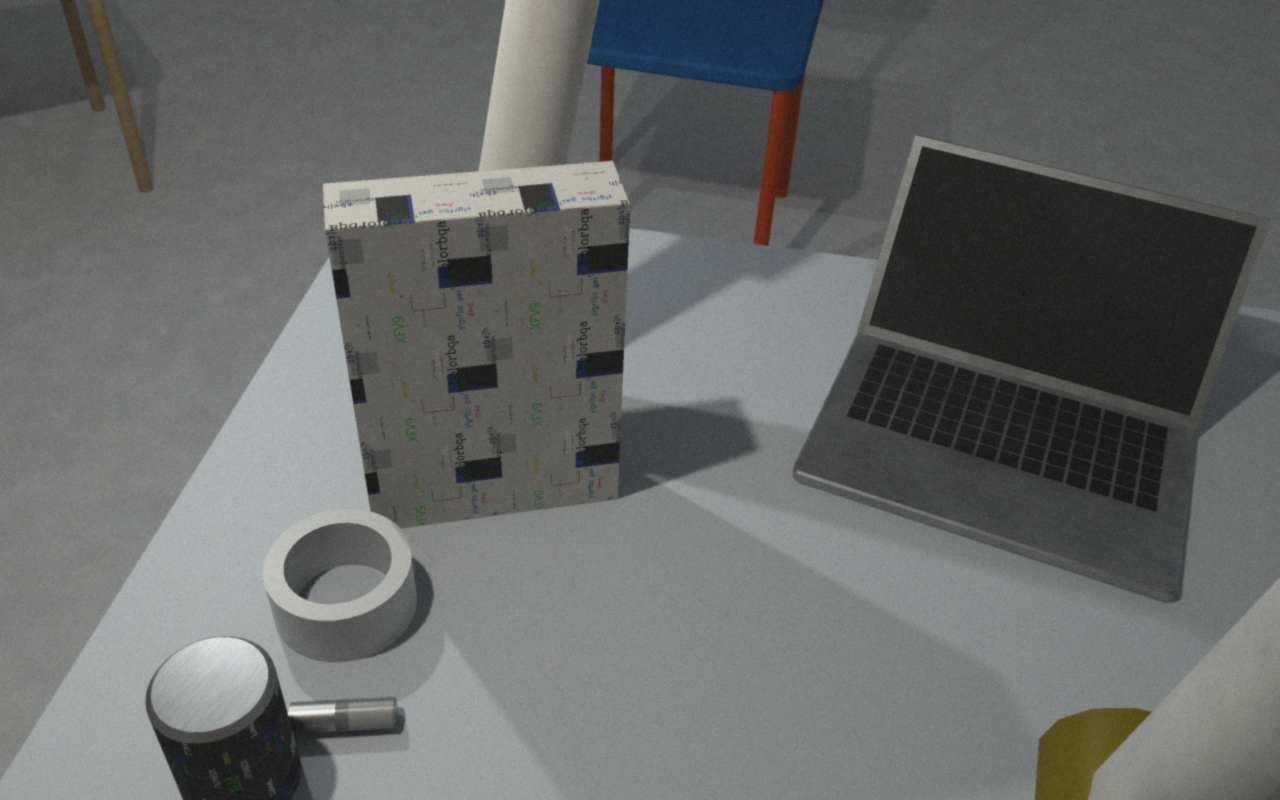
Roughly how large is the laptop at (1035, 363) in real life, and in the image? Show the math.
Physical span ~ 31.1 cm
Endpoints: (860, 320), (1204, 406)
Apparent span = sqrt((1204 - 860)**2 + (406 - 320)**2) = 355 px
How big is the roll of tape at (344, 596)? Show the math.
Physical span ~ 11.3 cm
Endpoints: (324, 512), (360, 658)
Apparent span = sqrt((360 - 324)**2 + (658 - 512)**2) = 150 px
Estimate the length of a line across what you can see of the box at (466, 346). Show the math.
Physical span ~ 19.6 cm
Endpoints: (346, 356), (624, 335)
Apparent span = sqrt((624 - 346)**2 + (356 - 335)**2) = 279 px
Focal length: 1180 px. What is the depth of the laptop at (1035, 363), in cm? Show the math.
Distance from the camera = focal length * physical span / apparent span = 1180 * 31.1 / 355 = 103.4 cm
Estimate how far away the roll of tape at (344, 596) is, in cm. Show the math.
Distance from the camera = focal length * physical span / apparent span = 1180 * 11.3 / 150 = 88.9 cm
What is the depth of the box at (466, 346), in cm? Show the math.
Distance from the camera = focal length * physical span / apparent span = 1180 * 19.6 / 279 = 82.9 cm
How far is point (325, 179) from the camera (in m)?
2.451
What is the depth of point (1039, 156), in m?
2.649
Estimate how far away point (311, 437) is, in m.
1.007
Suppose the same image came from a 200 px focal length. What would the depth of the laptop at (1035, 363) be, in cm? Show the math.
Distance from the camera = focal length * physical span / apparent span = 200 * 31.1 / 355 = 17.5 cm
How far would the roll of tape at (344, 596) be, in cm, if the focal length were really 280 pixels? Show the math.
Distance from the camera = focal length * physical span / apparent span = 280 * 11.3 / 150 = 21.1 cm
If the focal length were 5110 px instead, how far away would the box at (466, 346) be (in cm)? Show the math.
Distance from the camera = focal length * physical span / apparent span = 5110 * 19.6 / 279 = 359.0 cm
